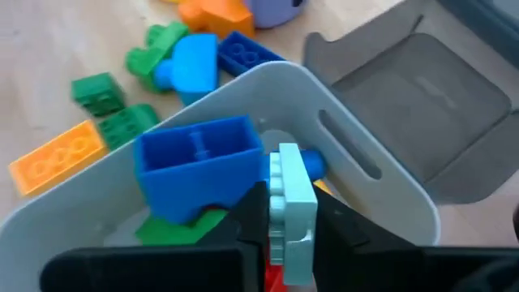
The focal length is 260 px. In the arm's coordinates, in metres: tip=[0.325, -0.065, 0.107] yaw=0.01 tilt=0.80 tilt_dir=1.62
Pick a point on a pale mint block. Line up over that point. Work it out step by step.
Pale mint block: pixel (289, 212)
Going straight down, the gripper lands at: (285, 191)
Offset right in the picture ≈ -0.001 m
Offset up in the picture ≈ -0.014 m
Picture right, in the arm's axes = (cos(yaw), sin(yaw)) = (cos(0.01), sin(0.01)) = (1.000, 0.010)
Picture up, in the arm's axes = (-sin(yaw), cos(yaw)) = (-0.010, 1.000)
Move = offset right × picture right + offset up × picture up = -0.001 × (1.000, 0.010) + (-0.014) × (-0.010, 1.000) = (-0.001, -0.014) m
New position = tip + move = (0.325, -0.065) + (-0.001, -0.014) = (0.324, -0.079) m
Length of the move = √((-0.001)² + (-0.014)²) = 0.014 m
Lined up before moving (within 0.02 m)? 0.014 < 0.02, so yes
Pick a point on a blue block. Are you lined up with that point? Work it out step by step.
Blue block: pixel (197, 165)
Going straight down, the gripper lands at: (285, 191)
Offset right in the picture ≈ -0.044 m
Offset up in the picture ≈ 0.017 m
Picture right, in the arm's axes = (cos(yaw), sin(yaw)) = (cos(0.01), sin(0.01)) = (1.000, 0.010)
Picture up, in the arm's axes = (-sin(yaw), cos(yaw)) = (-0.010, 1.000)
Move = offset right × picture right + offset up × picture up = -0.044 × (1.000, 0.010) + 0.017 × (-0.010, 1.000) = (-0.044, 0.017) m
New position = tip + move = (0.325, -0.065) + (-0.044, 0.017) = (0.281, -0.048) m
Length of the move = √((-0.044)² + 0.017²) = 0.047 m
Lined up (within 0.02 m)? 0.047 ≥ 0.02, so no
